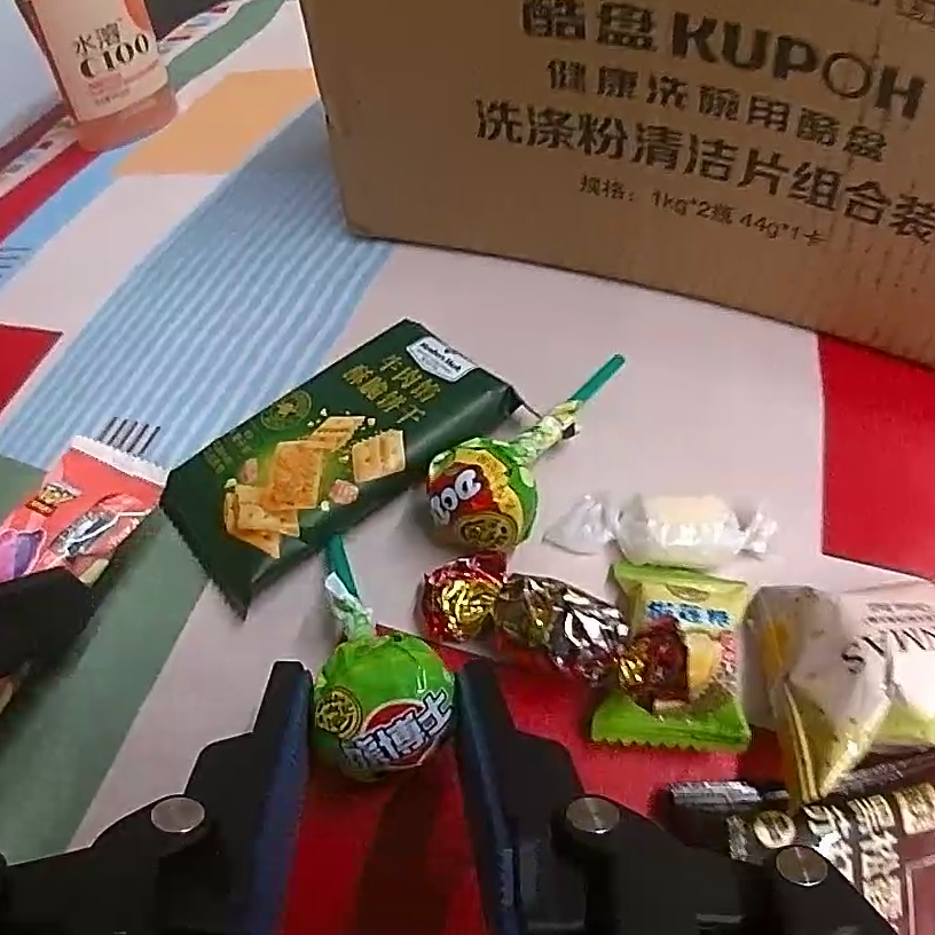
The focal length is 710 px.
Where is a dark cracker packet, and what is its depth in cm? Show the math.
Location: (355, 433)
Opposite edges: (193, 552), (461, 354)
Size in pixels = sqrt((461 - 193)^2 + (552 - 354)^2) = 333 px
Real size: about 8.4 cm
Distance = focal length * real size / size in pixels = 710 * 8.4 / 333 = 17.9 cm
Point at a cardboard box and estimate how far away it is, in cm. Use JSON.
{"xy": [794, 71], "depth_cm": 12.6}
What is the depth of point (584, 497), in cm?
16.7
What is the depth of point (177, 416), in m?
0.203
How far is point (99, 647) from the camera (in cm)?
16.1
